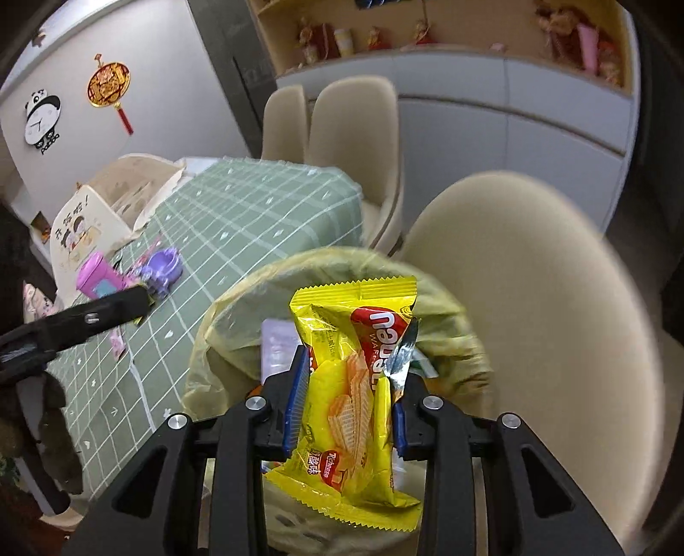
[request] What distance separates pixel (497, 419) from the camera?
[reply] 65 mm.
[request] Between pixel (205, 120) and pixel (423, 162), what's the distance?
[reply] 1860 mm.
[request] The beige chair seen at (535, 300) — depth?
[reply] 125 mm.
[request] Could you work out the distance between pixel (370, 470) and the yellow wafer pack seen at (355, 385)?
[reply] 36 mm.
